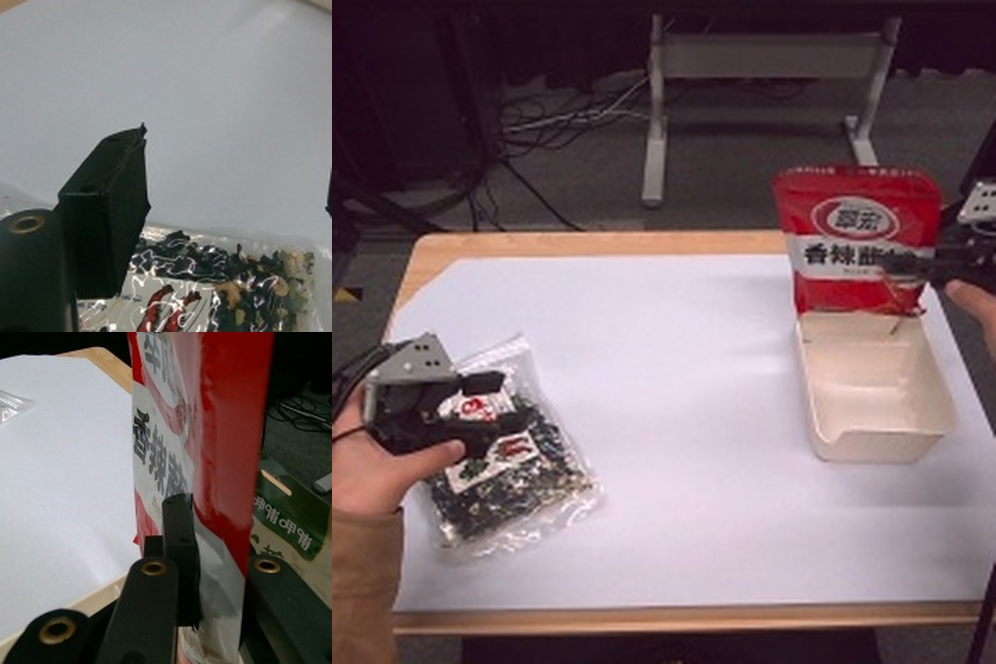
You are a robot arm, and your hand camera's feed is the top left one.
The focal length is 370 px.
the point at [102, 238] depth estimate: 8 cm.
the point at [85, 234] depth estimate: 8 cm.
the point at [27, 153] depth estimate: 29 cm.
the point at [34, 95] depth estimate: 33 cm.
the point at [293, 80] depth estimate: 33 cm.
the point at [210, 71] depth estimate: 34 cm.
